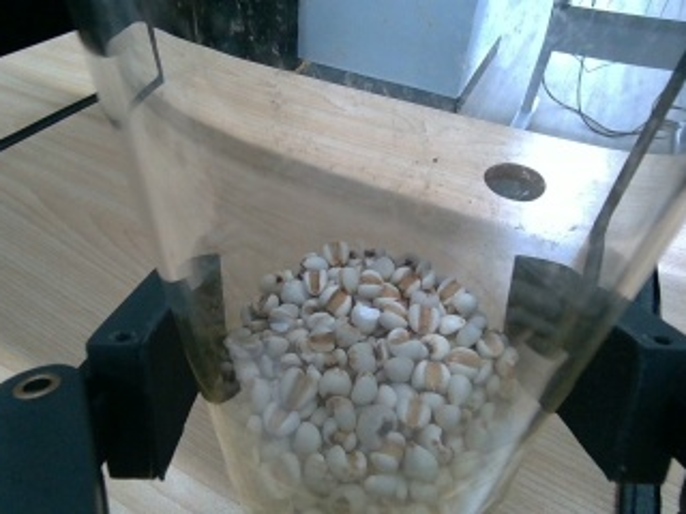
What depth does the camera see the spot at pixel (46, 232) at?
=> around 0.290 m
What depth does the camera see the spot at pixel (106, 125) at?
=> around 0.390 m
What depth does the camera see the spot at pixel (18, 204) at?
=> around 0.309 m
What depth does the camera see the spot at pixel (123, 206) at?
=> around 0.313 m
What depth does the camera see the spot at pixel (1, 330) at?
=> around 0.235 m
